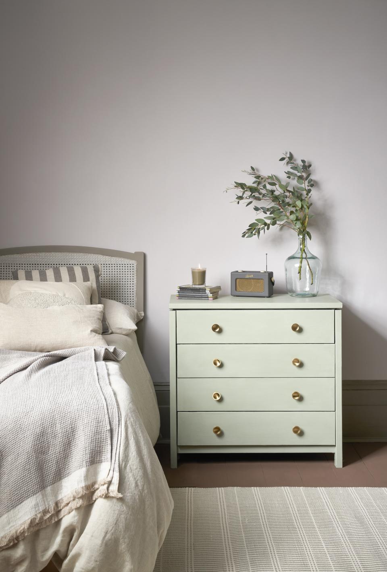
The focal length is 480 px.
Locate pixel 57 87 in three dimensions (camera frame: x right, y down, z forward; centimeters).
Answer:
(-76, -111, 267)

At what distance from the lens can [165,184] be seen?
270 cm

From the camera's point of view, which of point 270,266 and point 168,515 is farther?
point 270,266

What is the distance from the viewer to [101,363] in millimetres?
1689

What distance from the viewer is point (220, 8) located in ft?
8.60

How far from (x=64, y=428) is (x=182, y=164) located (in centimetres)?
175

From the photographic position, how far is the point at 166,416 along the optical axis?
2777 millimetres

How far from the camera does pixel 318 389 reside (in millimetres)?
2312

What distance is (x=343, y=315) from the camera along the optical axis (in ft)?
8.98

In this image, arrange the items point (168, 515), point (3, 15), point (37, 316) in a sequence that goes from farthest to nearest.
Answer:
point (3, 15)
point (37, 316)
point (168, 515)

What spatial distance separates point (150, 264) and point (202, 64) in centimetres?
115

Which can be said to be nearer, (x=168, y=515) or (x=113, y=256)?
(x=168, y=515)

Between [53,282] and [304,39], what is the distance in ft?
6.21

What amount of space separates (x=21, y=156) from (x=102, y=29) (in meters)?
0.83

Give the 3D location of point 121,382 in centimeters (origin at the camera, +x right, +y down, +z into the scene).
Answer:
(-24, 32, 156)

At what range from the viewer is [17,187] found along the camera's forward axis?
2707mm

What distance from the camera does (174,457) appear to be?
234cm

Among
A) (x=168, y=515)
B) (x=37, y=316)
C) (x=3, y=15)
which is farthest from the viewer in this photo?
(x=3, y=15)

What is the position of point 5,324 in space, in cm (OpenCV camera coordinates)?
(-77, 16, 195)

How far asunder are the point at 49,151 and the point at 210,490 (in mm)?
1975

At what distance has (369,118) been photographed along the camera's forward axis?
264cm

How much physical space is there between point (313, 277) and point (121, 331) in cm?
103
